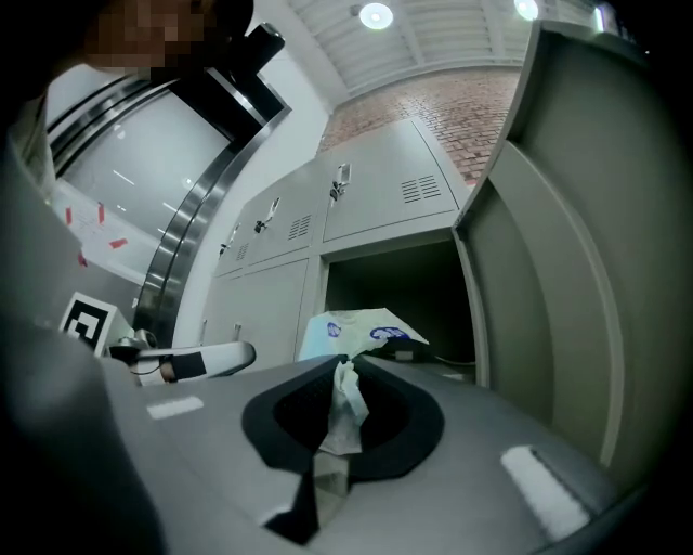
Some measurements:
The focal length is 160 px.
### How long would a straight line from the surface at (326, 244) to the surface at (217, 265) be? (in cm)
Approximately 65.5 centimeters.

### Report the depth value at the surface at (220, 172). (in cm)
Approximately 84.2 centimeters.

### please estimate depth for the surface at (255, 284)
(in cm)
Approximately 40.6 centimeters.

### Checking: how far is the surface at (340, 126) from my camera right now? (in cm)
Approximately 166.8 centimeters.

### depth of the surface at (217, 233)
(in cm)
Approximately 66.8 centimeters.

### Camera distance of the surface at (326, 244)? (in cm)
Approximately 32.5 centimeters.

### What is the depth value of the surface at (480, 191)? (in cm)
Approximately 13.8 centimeters.

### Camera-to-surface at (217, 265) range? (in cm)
Approximately 64.8 centimeters.

